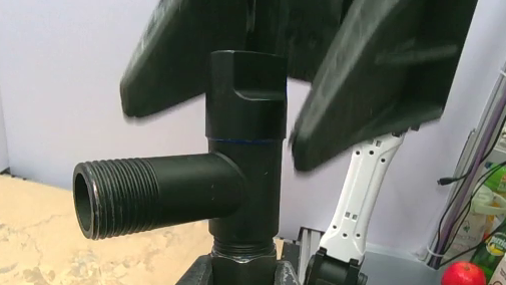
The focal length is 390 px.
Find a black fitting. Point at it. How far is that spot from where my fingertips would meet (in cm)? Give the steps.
Where the fingertips would meet: pixel (244, 266), depth ≈ 14.8 cm
Black fitting: pixel (126, 196), depth ≈ 9.6 cm
Ahead = object depth - fingertip depth = 9.6 - 14.8 = -5.2 cm
Right of the fingertips ≈ -2.6 cm
Down from the fingertips ≈ -2.6 cm
Distance = √(ahead² + right² + down²) = √((-5.2)² + (-2.6)² + (-2.6)²) = 6.4 cm
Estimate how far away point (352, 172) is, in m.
0.541
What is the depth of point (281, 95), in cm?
11.8
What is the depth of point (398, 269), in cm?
82.9
